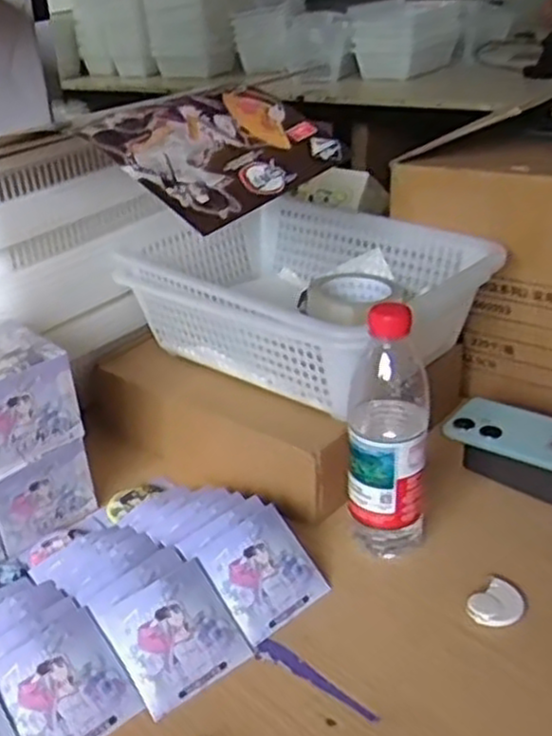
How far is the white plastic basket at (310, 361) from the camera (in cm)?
82.5
